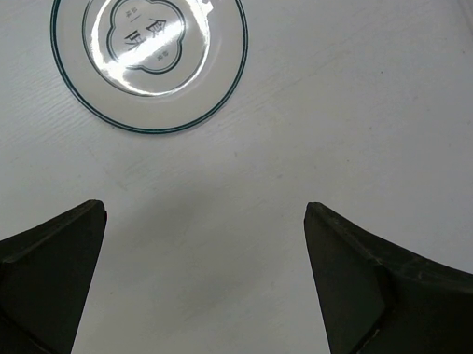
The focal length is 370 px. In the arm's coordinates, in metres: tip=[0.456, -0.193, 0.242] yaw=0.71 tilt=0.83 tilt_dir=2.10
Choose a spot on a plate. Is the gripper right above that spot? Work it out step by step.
Plate: at (149, 29)
Spot straight below the gripper: (168, 169)
Offset right in the image ~ -0.018 m
Offset up in the image ~ 0.137 m
Image right, in the arm's axes = (cos(yaw), sin(yaw)) = (cos(0.71), sin(0.71)) = (0.758, 0.652)
Image up, in the arm's axes = (-sin(yaw), cos(yaw)) = (-0.652, 0.758)
Move = offset right * image right + offset up * image up = -0.018 * (0.758, 0.652) + 0.137 * (-0.652, 0.758) = (-0.103, 0.092) m
Target = tip + move = (0.456, -0.193) + (-0.103, 0.092) = (0.353, -0.101) m
Length of the move = sqrt((-0.103)**2 + 0.092**2) = 0.138 m
Lined up (within 0.02 m)? 0.138 >= 0.02, so no
